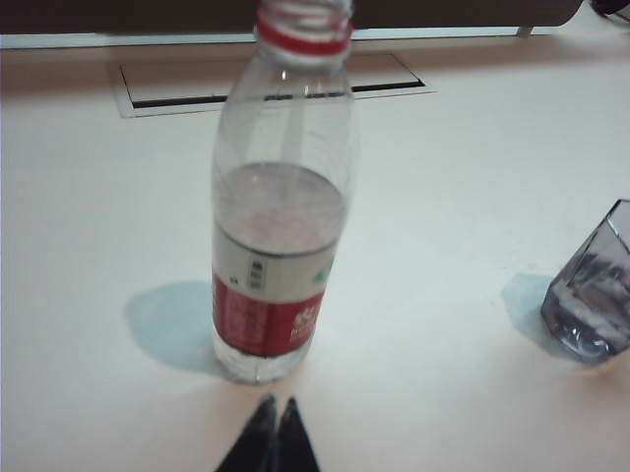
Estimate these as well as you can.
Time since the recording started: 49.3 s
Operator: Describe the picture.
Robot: A clear plastic bottle with a red and white label is on a white desk, with a faceted glass at the right edge and dark gripper tips at the bottom.
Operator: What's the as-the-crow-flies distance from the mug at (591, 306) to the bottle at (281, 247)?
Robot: 24.3 cm
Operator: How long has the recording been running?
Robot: The recording has been running for 49.3 seconds.
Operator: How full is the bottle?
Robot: Partly full
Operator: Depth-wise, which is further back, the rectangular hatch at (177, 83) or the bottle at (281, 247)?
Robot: the rectangular hatch
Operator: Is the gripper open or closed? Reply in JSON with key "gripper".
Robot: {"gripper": "closed"}
